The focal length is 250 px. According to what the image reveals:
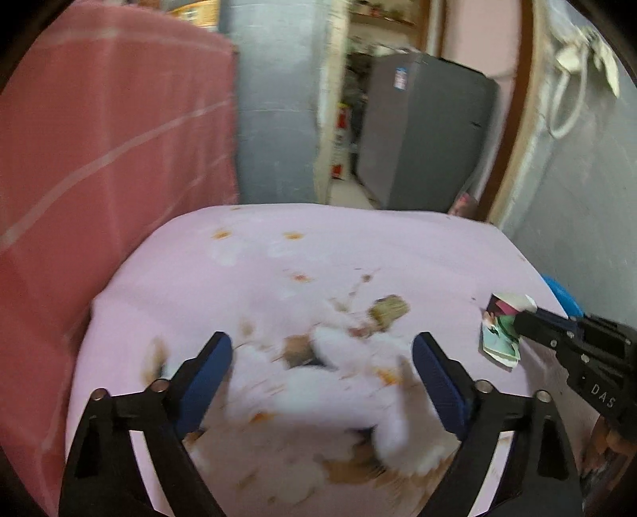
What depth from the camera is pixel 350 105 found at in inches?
50.96

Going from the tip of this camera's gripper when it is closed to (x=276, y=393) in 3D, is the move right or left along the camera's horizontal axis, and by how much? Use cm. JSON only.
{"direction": "left", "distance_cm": 2.2}

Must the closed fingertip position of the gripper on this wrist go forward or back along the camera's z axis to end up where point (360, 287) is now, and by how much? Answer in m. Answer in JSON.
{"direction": "forward", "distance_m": 0.057}

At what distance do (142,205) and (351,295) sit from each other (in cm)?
22.7

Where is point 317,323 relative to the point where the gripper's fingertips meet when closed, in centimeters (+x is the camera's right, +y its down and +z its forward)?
(-0.1, 0.0, 2.1)

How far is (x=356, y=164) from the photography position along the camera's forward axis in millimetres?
1474

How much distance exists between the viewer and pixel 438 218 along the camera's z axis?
27.6 cm

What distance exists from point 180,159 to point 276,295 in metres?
0.239

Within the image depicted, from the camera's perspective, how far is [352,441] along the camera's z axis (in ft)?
0.319

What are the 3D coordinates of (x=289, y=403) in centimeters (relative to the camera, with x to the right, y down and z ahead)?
(-1.5, 6.9, 11.1)

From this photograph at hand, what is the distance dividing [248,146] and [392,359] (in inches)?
23.43

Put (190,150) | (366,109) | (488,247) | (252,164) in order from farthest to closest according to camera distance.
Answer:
(366,109) → (252,164) → (190,150) → (488,247)

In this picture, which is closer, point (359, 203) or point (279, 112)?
point (279, 112)

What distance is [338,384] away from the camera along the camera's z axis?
4.76 inches

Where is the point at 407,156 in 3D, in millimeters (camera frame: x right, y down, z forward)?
(391, -495, 952)

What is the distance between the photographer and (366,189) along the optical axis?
1349 millimetres

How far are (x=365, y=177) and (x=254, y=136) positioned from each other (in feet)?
3.087

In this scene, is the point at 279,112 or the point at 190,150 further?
the point at 279,112

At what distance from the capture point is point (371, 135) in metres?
1.175

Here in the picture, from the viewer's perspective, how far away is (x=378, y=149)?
1.132m

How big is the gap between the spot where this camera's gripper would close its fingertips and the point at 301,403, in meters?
0.040

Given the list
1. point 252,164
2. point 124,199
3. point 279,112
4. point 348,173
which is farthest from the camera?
point 348,173

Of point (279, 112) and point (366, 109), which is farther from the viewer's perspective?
point (366, 109)

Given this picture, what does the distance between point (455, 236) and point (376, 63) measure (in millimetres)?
1261

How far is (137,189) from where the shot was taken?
184 mm

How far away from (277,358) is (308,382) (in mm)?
23

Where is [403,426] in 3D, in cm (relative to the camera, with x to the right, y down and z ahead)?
(4.3, 8.1, 10.0)
